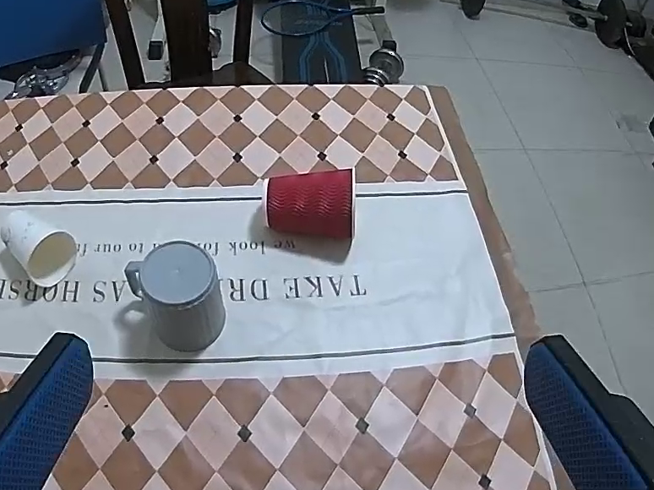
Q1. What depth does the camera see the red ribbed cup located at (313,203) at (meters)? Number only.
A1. 0.579

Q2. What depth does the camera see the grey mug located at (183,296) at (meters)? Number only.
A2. 0.454

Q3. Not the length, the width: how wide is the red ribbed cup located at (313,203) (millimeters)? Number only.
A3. 102

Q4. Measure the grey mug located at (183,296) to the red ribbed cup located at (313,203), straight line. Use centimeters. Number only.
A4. 19.1

